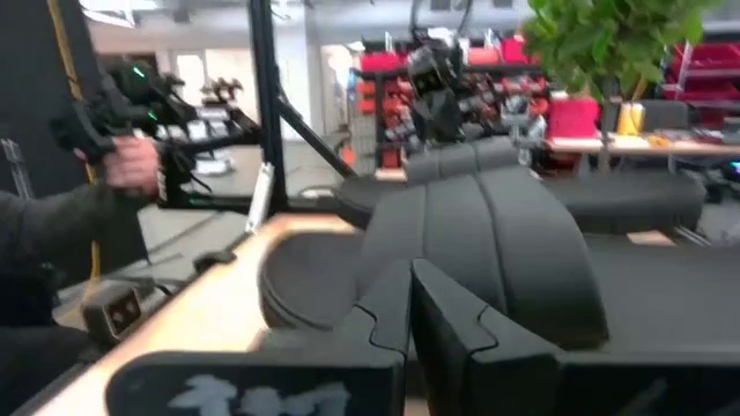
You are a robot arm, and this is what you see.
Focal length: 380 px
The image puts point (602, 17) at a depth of 43 centimeters.
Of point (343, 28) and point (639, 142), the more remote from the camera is point (343, 28).
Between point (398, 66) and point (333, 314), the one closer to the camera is point (333, 314).
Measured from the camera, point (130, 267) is 220 centimeters away.
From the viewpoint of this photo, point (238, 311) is 44 centimeters away.
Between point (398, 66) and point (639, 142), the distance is 142 centimeters.
